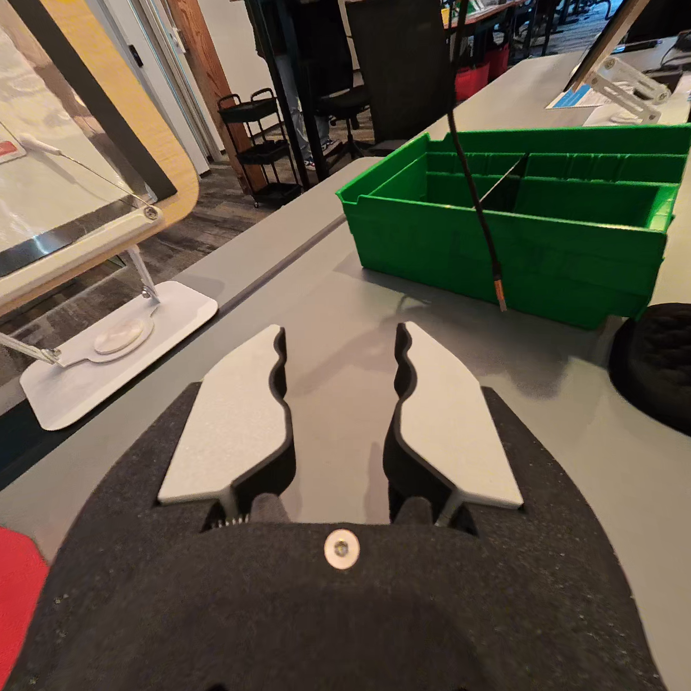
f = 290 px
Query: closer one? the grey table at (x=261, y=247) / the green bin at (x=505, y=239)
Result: The green bin.
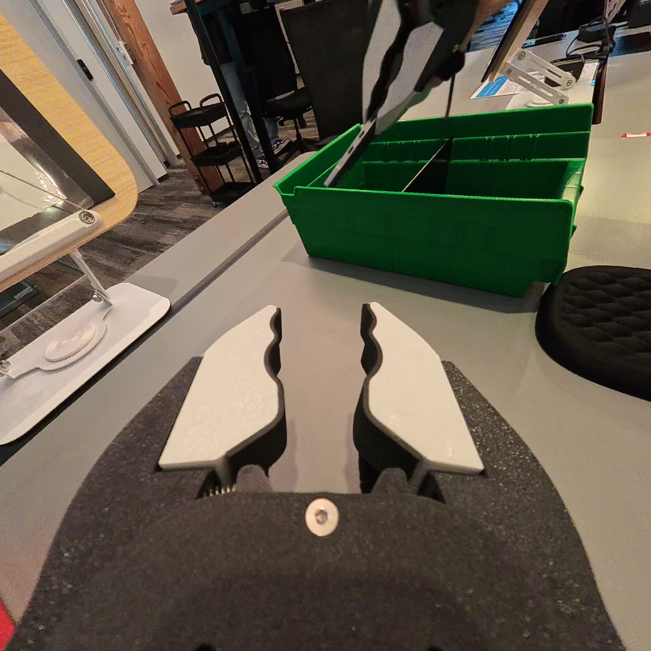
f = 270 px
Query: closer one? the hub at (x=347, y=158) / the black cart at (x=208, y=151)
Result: The hub.
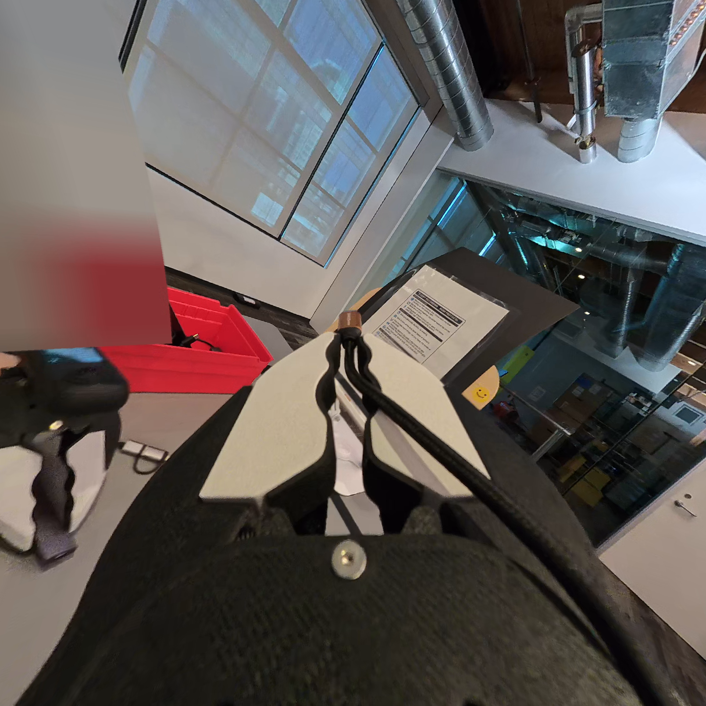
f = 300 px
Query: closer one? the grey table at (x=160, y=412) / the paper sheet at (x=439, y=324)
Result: The grey table.
